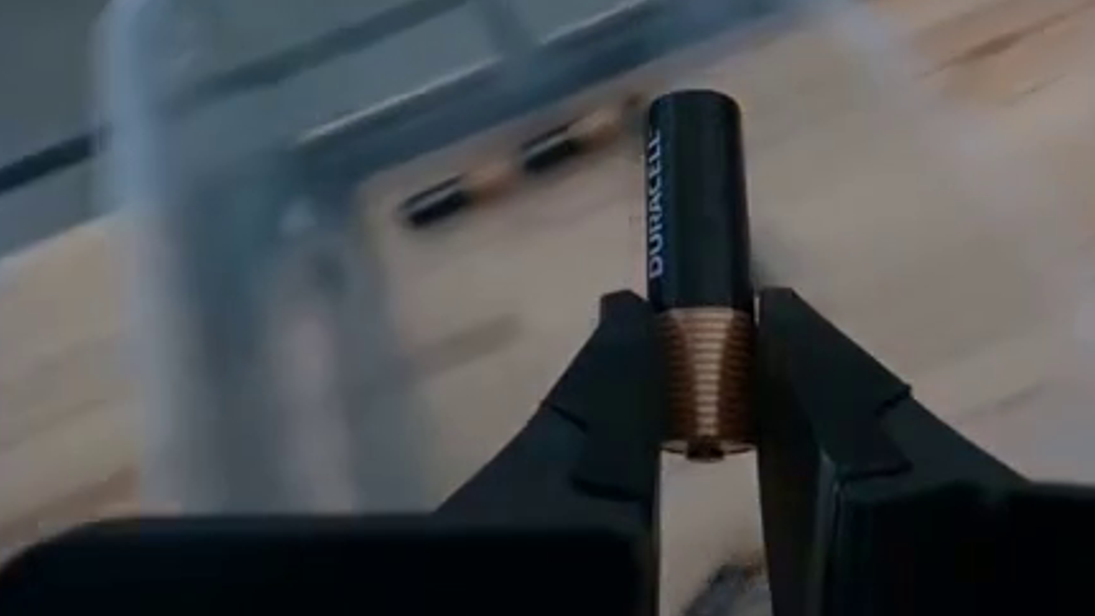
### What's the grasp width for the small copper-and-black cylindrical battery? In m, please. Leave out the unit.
0.012

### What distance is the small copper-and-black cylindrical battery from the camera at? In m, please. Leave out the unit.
0.099

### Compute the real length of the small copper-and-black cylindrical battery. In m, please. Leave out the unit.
0.046

